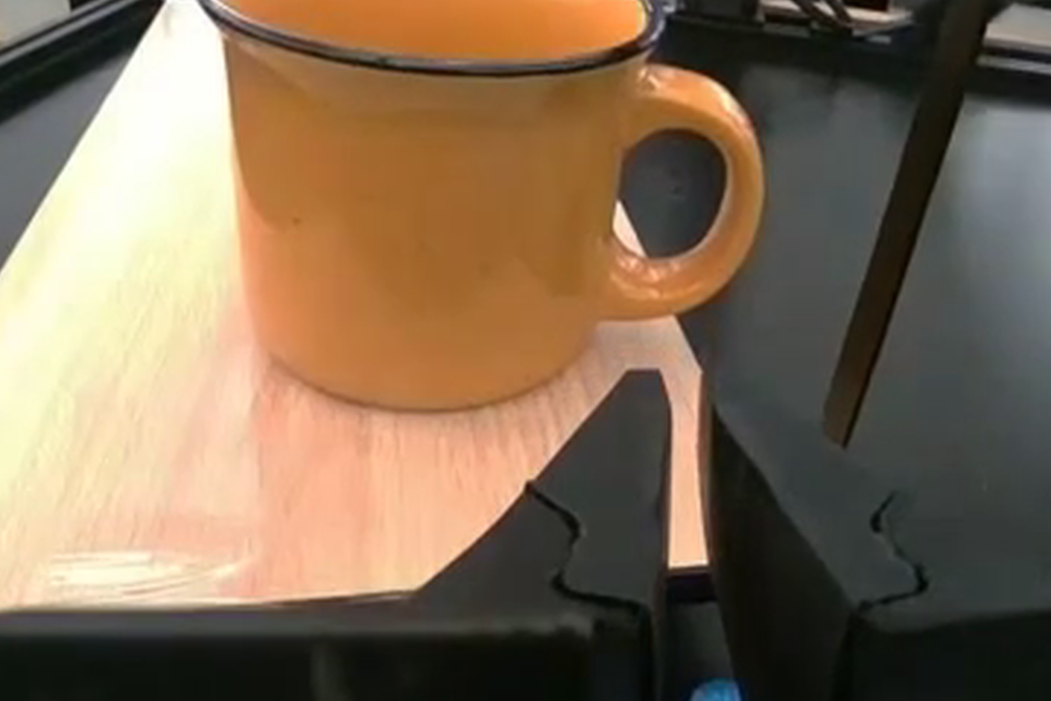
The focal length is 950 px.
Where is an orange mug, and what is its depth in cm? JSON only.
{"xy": [436, 159], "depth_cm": 19.7}
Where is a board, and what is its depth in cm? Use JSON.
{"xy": [39, 448], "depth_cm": 21.2}
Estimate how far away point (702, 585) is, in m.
0.207
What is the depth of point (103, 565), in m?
0.189
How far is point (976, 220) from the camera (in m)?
0.468
